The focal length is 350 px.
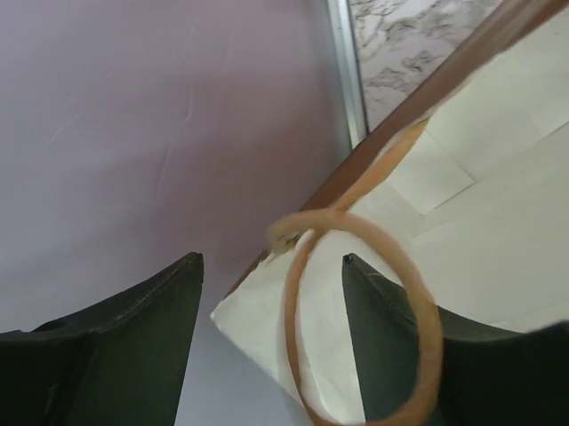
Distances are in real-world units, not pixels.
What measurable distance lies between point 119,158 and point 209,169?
0.06 m

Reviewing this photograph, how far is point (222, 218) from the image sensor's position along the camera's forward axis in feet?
0.75

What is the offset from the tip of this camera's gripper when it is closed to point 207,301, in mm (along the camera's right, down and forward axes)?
(-44, 34, 70)

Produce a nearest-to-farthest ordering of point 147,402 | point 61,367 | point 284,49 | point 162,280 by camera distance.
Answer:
point 61,367 < point 147,402 < point 162,280 < point 284,49

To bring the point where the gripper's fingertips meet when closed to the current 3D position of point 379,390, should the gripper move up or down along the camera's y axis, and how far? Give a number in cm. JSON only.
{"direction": "down", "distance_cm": 2.7}

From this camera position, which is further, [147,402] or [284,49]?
[284,49]

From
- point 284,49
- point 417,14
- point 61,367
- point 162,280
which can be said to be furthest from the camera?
point 417,14

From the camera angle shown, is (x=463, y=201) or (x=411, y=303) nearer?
(x=411, y=303)

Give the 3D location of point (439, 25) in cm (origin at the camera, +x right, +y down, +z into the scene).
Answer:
(13.6, -17.1, 30.6)

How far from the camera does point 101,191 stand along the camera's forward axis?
0.16 m

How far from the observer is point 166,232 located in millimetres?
191

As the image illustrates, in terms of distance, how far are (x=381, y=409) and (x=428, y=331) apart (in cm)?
3.4

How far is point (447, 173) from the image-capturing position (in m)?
0.36

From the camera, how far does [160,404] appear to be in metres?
0.10

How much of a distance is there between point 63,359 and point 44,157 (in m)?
0.11

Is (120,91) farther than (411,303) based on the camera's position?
Yes

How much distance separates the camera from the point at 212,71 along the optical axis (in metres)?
0.22

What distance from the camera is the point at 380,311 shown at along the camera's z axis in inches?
3.44

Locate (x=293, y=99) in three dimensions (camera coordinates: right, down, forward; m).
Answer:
(0.006, -0.101, 0.298)

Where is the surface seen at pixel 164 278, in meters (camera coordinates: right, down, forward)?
(-0.039, 0.019, 0.110)

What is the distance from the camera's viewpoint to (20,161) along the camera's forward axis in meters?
0.13

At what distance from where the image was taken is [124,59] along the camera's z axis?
167 mm

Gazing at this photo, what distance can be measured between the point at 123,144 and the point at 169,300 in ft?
0.32

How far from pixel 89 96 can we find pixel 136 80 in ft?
0.09

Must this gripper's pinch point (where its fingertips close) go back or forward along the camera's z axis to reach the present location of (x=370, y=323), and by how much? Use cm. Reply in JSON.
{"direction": "back", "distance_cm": 5.0}

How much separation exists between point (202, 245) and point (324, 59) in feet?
0.77

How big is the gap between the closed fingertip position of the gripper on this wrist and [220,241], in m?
0.09
